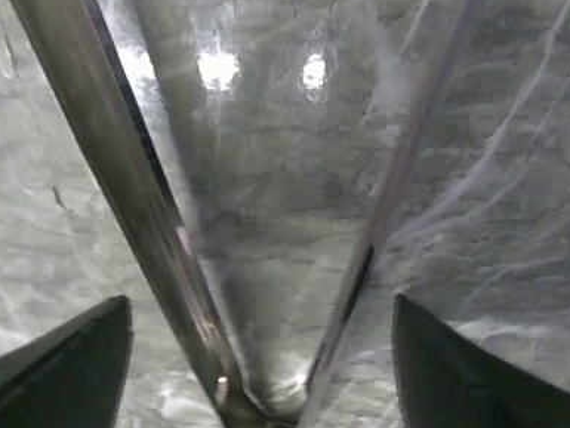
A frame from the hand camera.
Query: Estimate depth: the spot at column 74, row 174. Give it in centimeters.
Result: Looks like 15.5 cm.
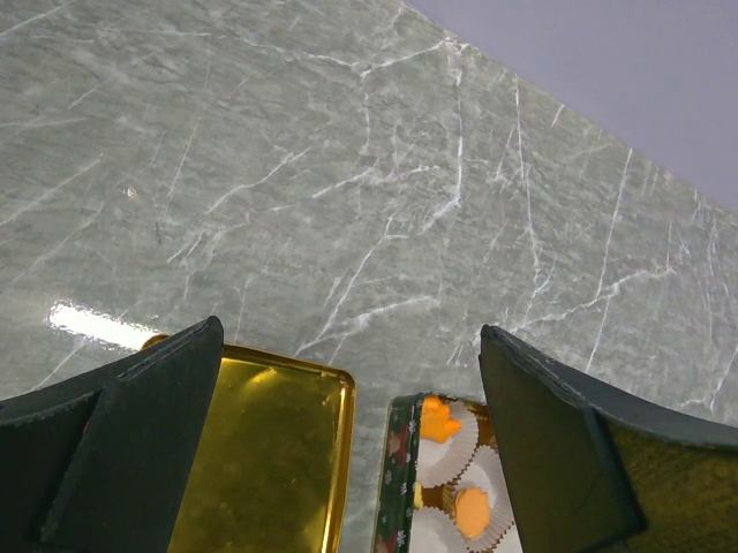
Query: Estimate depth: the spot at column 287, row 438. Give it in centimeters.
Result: Looks like 36.6 cm.
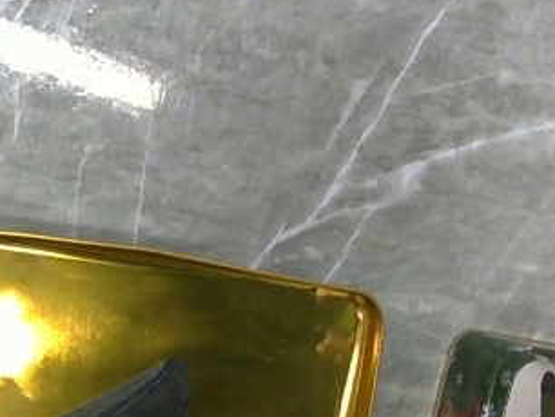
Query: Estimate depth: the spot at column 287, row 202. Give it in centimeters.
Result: Looks like 30.8 cm.
